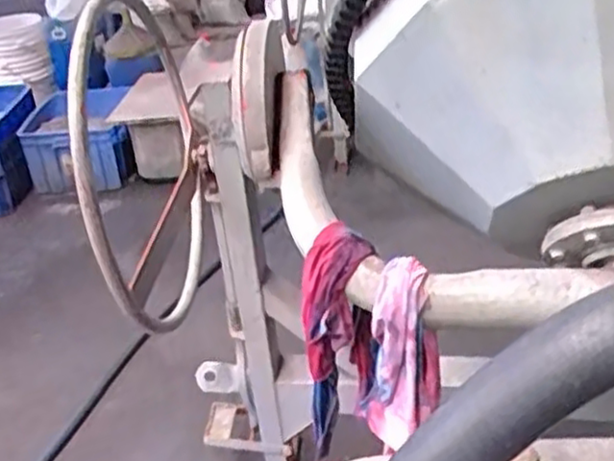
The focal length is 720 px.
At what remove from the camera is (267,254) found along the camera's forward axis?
1425 mm

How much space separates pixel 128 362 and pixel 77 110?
1279 mm

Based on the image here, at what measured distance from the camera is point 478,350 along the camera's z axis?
1.071m

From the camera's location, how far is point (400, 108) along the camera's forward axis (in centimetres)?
105.1

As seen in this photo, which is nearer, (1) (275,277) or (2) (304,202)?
(2) (304,202)

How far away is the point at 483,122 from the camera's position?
3.318ft

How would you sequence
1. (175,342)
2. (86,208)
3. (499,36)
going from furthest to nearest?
1. (175,342)
2. (86,208)
3. (499,36)

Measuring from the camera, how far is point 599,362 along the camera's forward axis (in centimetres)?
18.4

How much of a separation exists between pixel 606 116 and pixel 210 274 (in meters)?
1.725

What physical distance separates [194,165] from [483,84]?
573 millimetres

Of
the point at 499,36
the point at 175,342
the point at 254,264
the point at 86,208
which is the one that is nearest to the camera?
the point at 499,36

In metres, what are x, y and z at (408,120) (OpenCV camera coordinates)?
(0.151, -0.163, 1.063)

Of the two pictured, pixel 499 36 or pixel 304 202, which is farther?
pixel 304 202

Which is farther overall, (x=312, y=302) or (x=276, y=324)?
(x=276, y=324)

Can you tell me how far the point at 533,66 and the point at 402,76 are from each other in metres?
0.185

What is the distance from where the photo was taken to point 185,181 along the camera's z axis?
1341 millimetres

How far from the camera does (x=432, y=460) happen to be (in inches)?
7.86

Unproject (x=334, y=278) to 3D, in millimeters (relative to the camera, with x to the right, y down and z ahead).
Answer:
(41, 70, 1058)

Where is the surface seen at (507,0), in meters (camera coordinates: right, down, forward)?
(0.258, -0.296, 0.920)

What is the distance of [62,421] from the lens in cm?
198.5

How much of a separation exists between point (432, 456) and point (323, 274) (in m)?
0.879

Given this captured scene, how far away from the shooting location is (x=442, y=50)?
0.987 meters

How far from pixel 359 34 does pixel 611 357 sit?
1.036m
